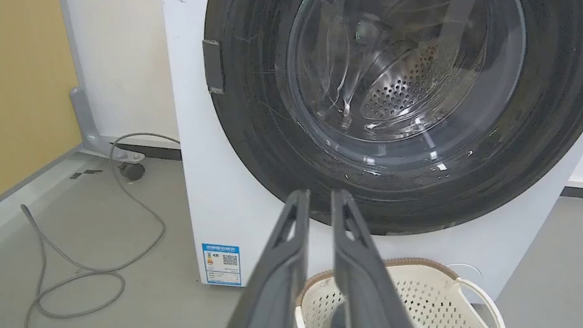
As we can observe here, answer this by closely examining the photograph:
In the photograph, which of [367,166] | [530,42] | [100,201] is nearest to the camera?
[530,42]

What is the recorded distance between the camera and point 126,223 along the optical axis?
88.7 cm

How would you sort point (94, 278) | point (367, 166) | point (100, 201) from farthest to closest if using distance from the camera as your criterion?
point (100, 201) > point (94, 278) > point (367, 166)

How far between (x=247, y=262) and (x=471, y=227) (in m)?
0.419

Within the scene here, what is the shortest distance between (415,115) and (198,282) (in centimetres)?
56.6

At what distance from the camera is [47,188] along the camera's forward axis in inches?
39.75

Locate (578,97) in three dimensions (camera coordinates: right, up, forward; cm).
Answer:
(36.0, 8.6, 36.4)

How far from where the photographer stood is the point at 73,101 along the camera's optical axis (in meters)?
1.023

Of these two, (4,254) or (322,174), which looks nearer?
(322,174)

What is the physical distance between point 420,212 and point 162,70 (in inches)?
34.60

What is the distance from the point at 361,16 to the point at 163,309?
0.643 m

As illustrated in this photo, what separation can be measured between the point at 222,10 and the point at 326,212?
30.7cm

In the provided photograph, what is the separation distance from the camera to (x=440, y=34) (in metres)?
0.423

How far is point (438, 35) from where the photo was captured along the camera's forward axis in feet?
1.392

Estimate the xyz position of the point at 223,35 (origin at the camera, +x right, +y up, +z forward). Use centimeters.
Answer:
(-7.9, 15.0, 39.6)

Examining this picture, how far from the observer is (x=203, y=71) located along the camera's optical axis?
1.455 feet

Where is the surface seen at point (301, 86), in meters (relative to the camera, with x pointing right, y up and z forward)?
(0.014, 0.111, 0.473)

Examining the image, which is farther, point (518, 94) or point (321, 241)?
point (321, 241)

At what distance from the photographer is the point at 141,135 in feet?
3.756

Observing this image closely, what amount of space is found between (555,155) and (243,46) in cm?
43.9

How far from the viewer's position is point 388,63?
0.459 m

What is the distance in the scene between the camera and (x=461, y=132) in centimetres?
47.2

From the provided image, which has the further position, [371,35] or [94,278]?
[94,278]
